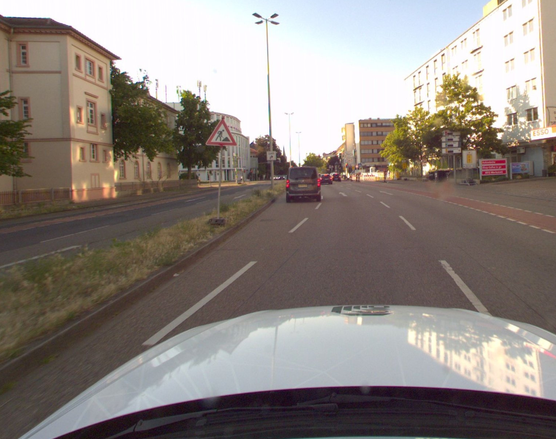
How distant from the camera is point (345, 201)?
700 inches

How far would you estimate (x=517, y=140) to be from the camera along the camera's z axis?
30.9m

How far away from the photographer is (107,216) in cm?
1827

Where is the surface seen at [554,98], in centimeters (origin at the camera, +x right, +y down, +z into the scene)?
(2480, -1045, 2639)

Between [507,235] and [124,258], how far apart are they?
7501 millimetres

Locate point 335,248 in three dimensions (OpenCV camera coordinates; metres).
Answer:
(1.22, 0.57, 7.19)

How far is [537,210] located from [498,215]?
7.47 feet

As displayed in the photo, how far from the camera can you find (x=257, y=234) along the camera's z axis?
939 cm

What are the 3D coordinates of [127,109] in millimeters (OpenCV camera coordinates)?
(-12535, -9581, 33472)

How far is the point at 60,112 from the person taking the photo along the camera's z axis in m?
29.6

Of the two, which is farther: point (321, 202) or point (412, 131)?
point (412, 131)

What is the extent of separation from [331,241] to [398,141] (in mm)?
42338

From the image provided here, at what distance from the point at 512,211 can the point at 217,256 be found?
10084 millimetres

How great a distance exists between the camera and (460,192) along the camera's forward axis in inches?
840

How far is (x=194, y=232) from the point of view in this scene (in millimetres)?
8831

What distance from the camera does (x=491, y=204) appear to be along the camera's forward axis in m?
13.6

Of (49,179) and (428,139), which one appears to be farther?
(428,139)

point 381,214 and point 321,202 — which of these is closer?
point 381,214

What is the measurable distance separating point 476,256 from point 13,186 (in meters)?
33.0

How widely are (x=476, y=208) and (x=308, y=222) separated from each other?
21.5ft

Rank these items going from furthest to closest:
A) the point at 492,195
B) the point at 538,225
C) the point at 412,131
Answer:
the point at 412,131, the point at 492,195, the point at 538,225

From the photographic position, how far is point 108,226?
45.5ft

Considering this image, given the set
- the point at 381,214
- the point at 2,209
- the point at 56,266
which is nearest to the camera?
the point at 56,266
